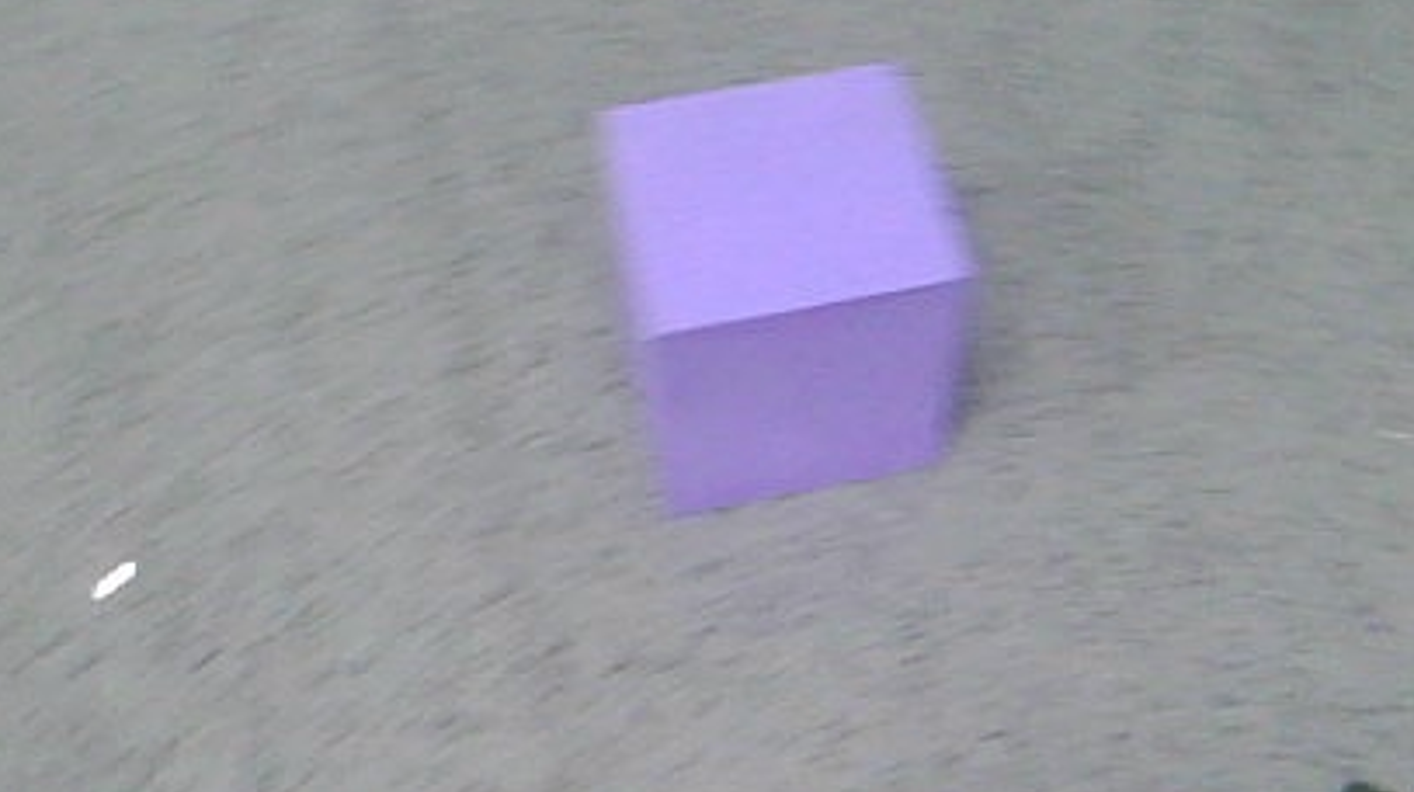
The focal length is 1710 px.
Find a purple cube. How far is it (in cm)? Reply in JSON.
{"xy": [790, 237], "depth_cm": 32.1}
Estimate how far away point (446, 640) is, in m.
0.34
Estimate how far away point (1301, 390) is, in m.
0.37
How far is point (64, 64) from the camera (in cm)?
44.2
